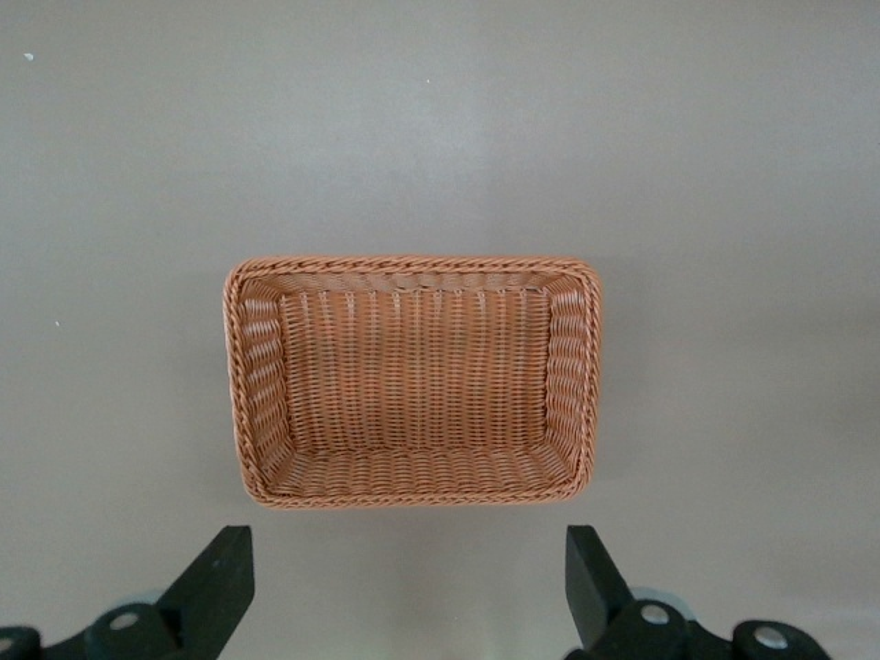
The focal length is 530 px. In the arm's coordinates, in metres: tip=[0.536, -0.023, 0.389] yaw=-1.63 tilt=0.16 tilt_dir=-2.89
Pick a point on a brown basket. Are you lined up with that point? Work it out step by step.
Brown basket: at (253, 358)
Going straight down, the gripper lands at: (414, 307)
Gap right in the image ≈ -0.153 m
Gap up in the image ≈ -0.036 m
Image right, in the arm's axes = (cos(yaw), sin(yaw)) = (cos(-1.63), sin(-1.63)) = (-0.059, -0.998)
Image up, in the arm's axes = (-sin(yaw), cos(yaw)) = (0.998, -0.059)
Move = gap right × image right + gap up × image up = -0.153 × (-0.059, -0.998) + (-0.036) × (0.998, -0.059) = (-0.027, 0.155) m
Target = tip + move = (0.536, -0.023) + (-0.027, 0.155) = (0.509, 0.132) m
Length of the move = √((-0.027)² + 0.155²) = 0.157 m
Lined up (within 0.02 m)? 0.157 ≥ 0.02, so no
